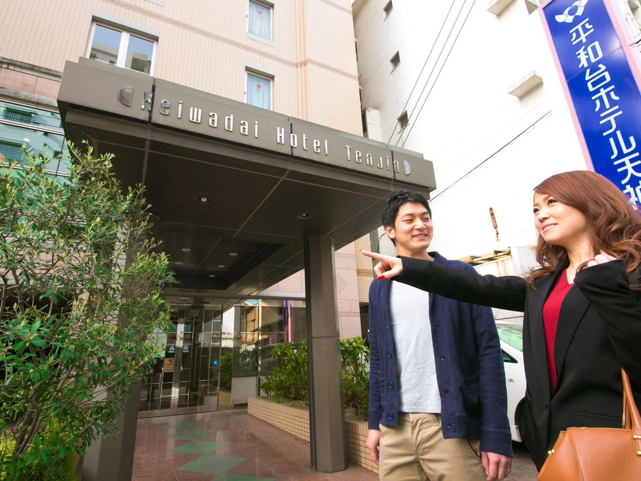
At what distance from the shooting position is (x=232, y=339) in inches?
477

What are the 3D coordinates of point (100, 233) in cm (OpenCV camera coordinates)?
(-173, -6, 286)

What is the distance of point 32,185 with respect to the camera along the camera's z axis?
2781mm

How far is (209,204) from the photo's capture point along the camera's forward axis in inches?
187

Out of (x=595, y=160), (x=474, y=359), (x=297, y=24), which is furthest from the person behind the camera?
(x=297, y=24)

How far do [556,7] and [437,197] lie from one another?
25.4 ft

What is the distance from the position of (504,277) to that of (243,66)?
1081 centimetres

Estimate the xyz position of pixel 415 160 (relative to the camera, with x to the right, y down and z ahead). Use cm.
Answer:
(128, -108, 505)

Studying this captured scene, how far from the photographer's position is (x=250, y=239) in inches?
238

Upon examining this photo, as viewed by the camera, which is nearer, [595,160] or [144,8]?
[595,160]

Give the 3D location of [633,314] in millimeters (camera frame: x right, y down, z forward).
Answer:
(822, 194, 993)

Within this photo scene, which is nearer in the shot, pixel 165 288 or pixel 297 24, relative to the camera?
pixel 165 288

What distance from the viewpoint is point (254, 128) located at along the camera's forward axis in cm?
393

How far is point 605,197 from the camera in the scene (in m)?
1.30

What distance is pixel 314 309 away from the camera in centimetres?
562

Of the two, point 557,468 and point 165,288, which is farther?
point 165,288

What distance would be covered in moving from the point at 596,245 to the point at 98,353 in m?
2.94

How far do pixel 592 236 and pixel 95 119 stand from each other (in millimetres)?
3758

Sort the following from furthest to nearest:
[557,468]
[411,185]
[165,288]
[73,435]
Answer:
[165,288] → [411,185] → [73,435] → [557,468]

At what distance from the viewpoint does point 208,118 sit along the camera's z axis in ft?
12.2

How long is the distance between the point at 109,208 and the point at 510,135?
40.1 ft

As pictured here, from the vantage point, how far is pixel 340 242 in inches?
250

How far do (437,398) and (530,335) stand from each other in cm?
54
